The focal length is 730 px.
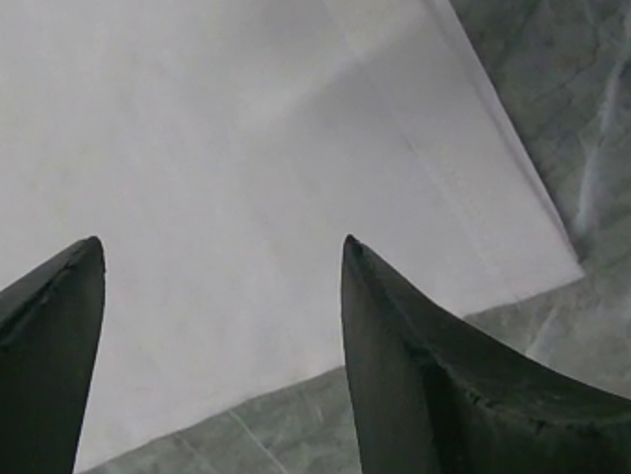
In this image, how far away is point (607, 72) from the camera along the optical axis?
17.9 cm

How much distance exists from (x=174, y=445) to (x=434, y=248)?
0.117 metres

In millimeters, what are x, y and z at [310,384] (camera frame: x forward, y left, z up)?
(234, 2, -46)

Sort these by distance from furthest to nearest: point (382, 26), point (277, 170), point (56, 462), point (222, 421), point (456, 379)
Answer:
point (222, 421)
point (277, 170)
point (382, 26)
point (56, 462)
point (456, 379)

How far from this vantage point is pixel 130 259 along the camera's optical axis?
223 millimetres

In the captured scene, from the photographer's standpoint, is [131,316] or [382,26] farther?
[131,316]

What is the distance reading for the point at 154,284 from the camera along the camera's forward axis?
226mm

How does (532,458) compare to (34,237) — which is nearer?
(532,458)

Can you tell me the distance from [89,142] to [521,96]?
120 mm

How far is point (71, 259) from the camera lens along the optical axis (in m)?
0.129

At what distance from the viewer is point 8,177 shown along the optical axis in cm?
21.6

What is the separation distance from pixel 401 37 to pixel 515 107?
34 mm

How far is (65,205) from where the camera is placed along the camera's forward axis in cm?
21.8

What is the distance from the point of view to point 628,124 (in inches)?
7.24

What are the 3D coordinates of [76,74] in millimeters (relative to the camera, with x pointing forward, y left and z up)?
(198, 68, 46)

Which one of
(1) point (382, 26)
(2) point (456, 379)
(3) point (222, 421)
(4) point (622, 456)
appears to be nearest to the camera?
(4) point (622, 456)

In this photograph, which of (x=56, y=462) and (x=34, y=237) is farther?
(x=34, y=237)

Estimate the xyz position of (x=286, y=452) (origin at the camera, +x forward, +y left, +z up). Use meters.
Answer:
(0.247, 0.010, -0.071)

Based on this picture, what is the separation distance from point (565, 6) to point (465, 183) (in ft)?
0.166

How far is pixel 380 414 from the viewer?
105 millimetres

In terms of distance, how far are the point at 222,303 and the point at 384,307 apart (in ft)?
0.405

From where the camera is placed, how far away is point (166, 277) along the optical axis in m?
0.224

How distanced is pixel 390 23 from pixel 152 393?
0.475ft
